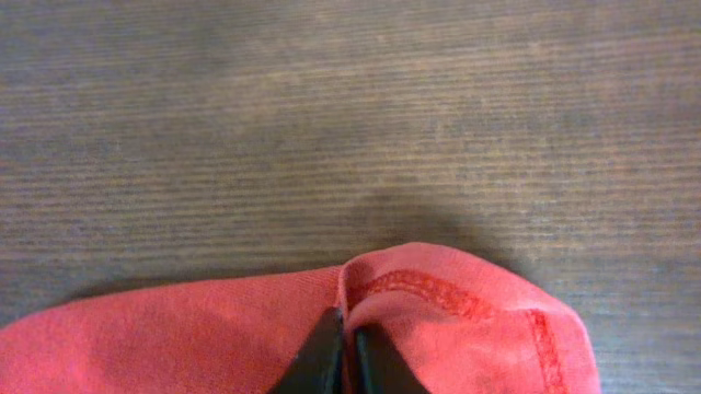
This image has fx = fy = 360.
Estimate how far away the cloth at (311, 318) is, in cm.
10.3
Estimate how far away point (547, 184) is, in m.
0.107
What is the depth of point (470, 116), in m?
0.111
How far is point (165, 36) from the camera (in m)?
0.121
